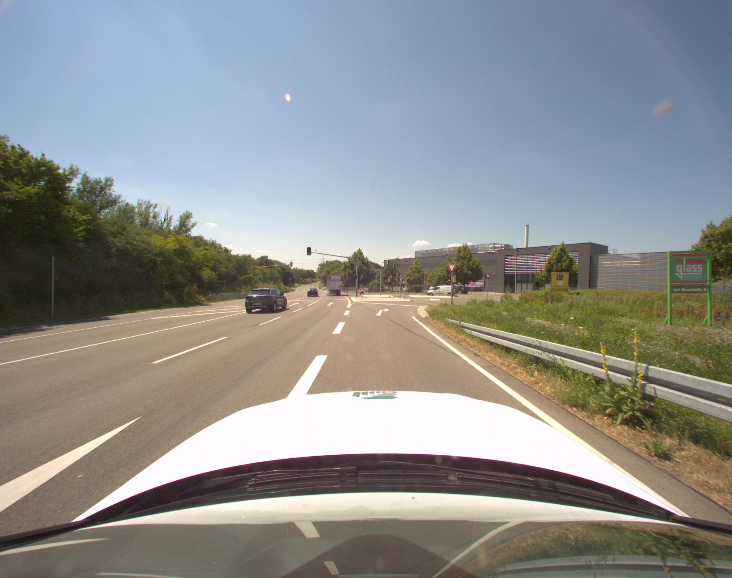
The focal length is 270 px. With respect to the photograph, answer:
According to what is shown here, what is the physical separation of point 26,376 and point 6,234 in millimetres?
16614

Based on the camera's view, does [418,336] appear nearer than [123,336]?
Yes

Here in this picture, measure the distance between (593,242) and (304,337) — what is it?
69769 millimetres

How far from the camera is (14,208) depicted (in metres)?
14.2

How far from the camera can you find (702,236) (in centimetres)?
3489

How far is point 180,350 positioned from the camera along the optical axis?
6882 millimetres

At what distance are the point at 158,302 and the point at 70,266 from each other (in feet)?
24.1

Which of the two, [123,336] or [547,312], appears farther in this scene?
[547,312]

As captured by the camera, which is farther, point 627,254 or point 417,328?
point 627,254

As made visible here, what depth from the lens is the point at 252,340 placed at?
8033 millimetres

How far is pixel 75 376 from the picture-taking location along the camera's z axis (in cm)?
484

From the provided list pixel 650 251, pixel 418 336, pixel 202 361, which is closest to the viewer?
pixel 202 361

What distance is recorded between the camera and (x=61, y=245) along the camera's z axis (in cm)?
1707

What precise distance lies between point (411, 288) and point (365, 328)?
65291 millimetres

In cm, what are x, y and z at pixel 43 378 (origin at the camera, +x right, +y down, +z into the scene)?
(-570, 156, 478)

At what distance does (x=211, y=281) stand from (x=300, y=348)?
3557cm

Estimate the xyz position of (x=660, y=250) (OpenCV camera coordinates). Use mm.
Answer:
(52131, -6500, 49289)

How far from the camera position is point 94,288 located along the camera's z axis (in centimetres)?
1994

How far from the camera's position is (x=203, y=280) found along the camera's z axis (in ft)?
114

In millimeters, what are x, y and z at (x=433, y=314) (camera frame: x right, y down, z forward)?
(2967, 1292, 13012)

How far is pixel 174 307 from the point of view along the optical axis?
78.7ft

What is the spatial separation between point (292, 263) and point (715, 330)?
5598 centimetres

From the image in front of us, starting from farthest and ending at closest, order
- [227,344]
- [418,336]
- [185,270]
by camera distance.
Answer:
[185,270]
[418,336]
[227,344]
